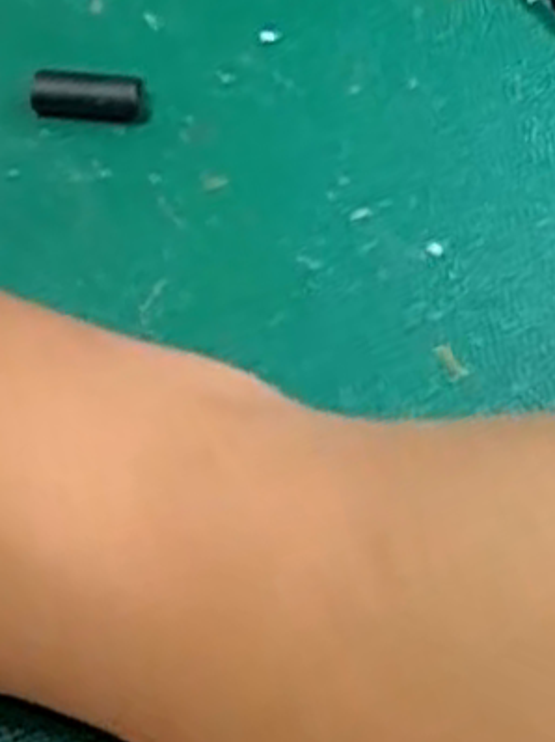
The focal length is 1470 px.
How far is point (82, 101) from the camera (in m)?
0.300
